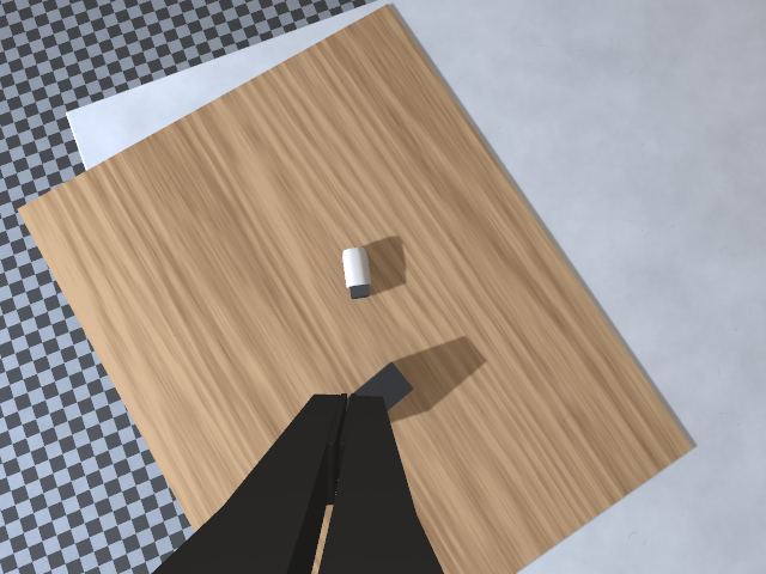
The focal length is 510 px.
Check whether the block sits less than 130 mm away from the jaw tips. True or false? false
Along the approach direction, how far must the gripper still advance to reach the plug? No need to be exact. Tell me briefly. Roughly 327 mm.
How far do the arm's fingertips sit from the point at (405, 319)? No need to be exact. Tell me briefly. The point at (405, 319) is 341 mm away.
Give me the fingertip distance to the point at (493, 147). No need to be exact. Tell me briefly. That's about 425 mm.
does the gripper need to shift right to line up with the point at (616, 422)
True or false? true
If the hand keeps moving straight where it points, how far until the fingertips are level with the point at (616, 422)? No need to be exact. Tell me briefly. Something like 317 mm.
